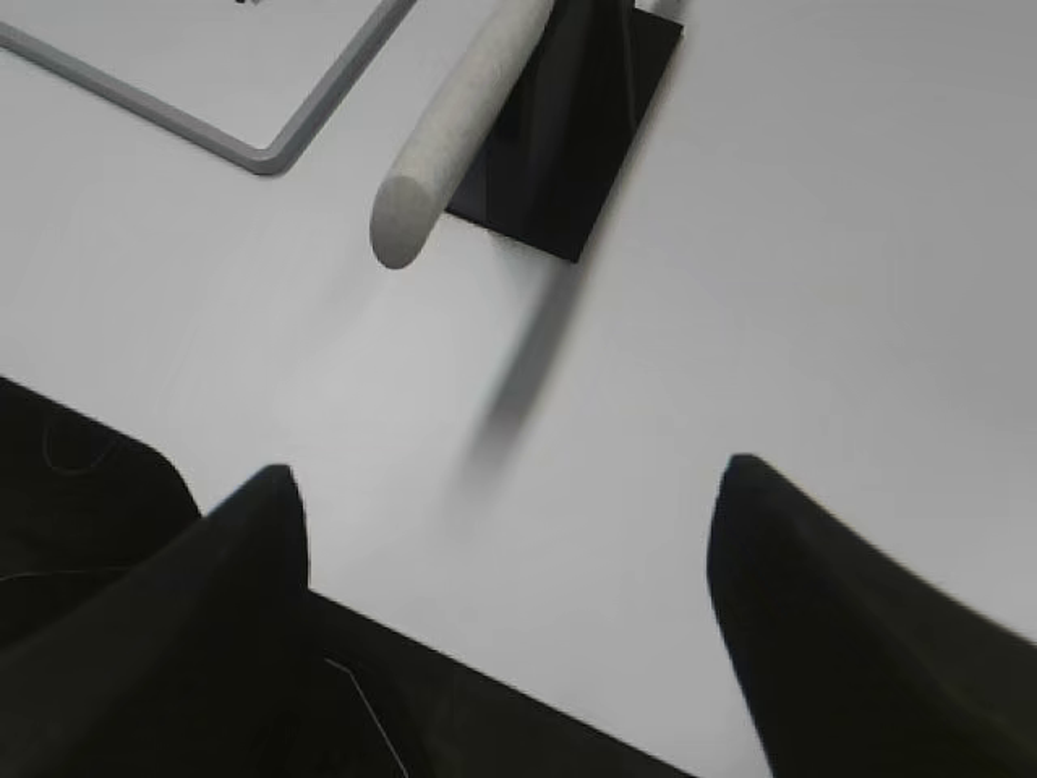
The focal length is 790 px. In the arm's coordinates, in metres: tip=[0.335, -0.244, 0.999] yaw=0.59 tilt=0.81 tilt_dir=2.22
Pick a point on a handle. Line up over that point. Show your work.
Handle: pixel (438, 154)
Where the gripper would land: (538, 620)
Gap right in the image ≈ -0.024 m
Gap up in the image ≈ 0.118 m
Image right, in the arm's axes = (cos(yaw), sin(yaw)) = (cos(0.59), sin(0.59)) = (0.831, 0.556)
Image up, in the arm's axes = (-sin(yaw), cos(yaw)) = (-0.556, 0.831)
Move = gap right × image right + gap up × image up = -0.024 × (0.831, 0.556) + 0.118 × (-0.556, 0.831) = (-0.086, 0.085) m
Target = tip + move = (0.335, -0.244) + (-0.086, 0.085) = (0.249, -0.159) m
Length of the move = √((-0.086)² + 0.085²) = 0.121 m
Already lined up (within 0.02 m)? 0.121 ≥ 0.02, so no
